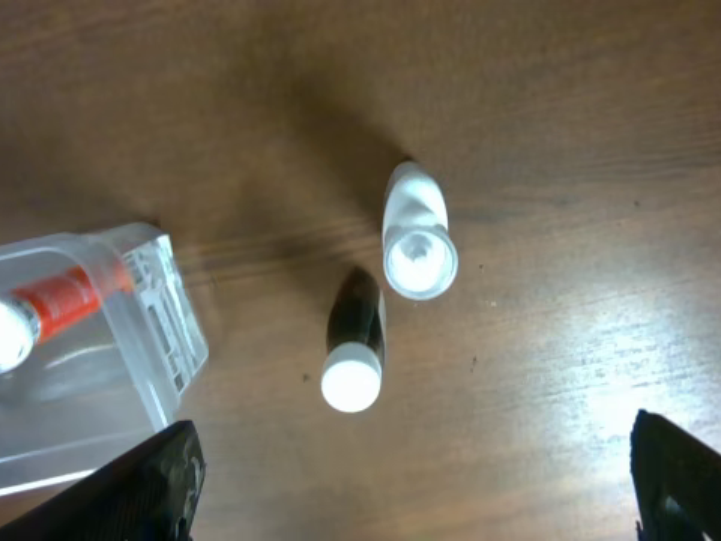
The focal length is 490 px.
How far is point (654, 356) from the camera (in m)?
0.361
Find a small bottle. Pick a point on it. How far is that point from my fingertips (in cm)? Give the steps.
Where the fingertips would meet: at (395, 448), depth ≈ 9.5 cm
Small bottle: at (352, 374), depth ≈ 24.0 cm
Ahead = object depth - fingertip depth = 24.0 - 9.5 = 14.5 cm
Right of the fingertips ≈ -2.2 cm
Down from the fingertips ≈ 1.7 cm
Total distance = √(ahead² + right² + down²) = √(14.5² + (-2.2)² + 1.7²) = 14.8 cm
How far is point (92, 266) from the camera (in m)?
0.236
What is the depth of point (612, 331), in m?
0.354
